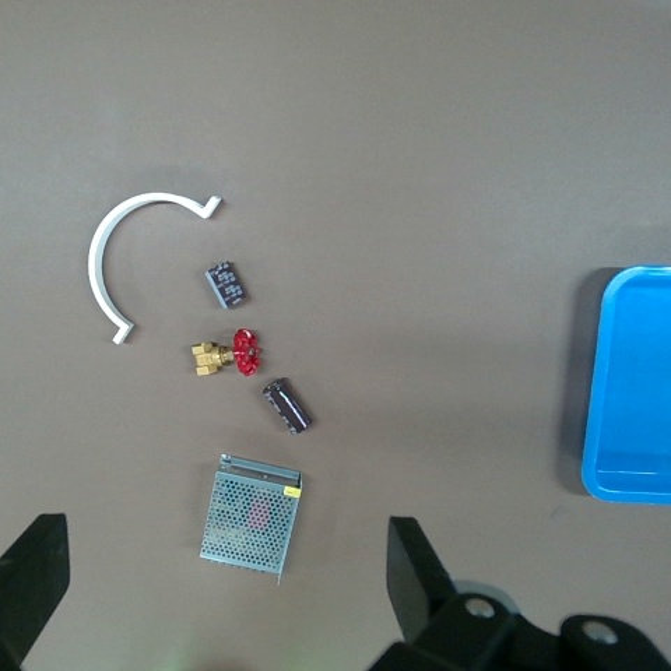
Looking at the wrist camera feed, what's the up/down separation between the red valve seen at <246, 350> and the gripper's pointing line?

up: 0.016 m

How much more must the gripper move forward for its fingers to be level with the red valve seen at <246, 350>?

approximately 0.424 m

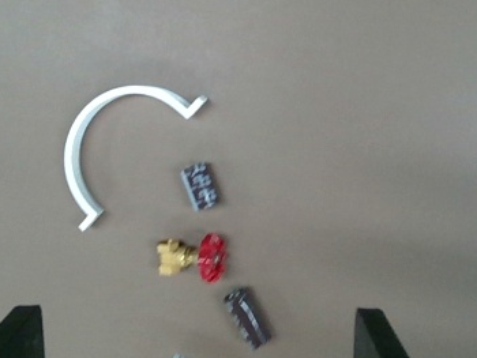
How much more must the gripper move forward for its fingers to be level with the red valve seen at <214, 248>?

approximately 0.387 m

